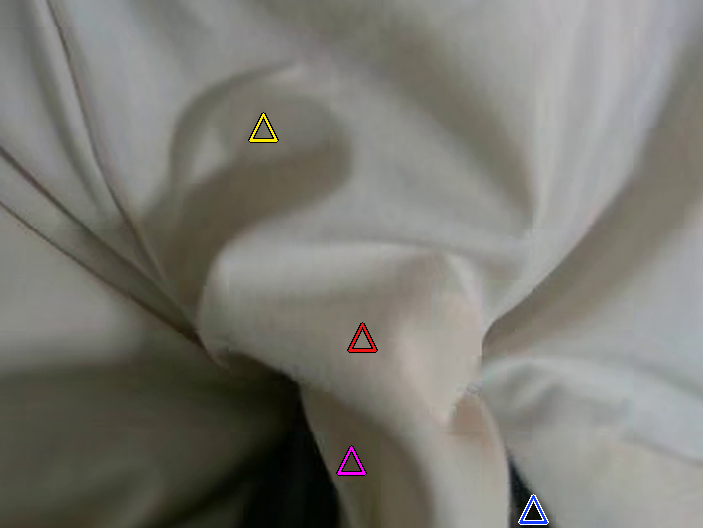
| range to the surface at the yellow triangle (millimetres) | 78 |
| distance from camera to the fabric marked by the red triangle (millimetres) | 69 |
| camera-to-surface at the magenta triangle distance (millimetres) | 67 |
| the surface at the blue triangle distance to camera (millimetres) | 71 |
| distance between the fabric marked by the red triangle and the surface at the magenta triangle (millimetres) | 13 |
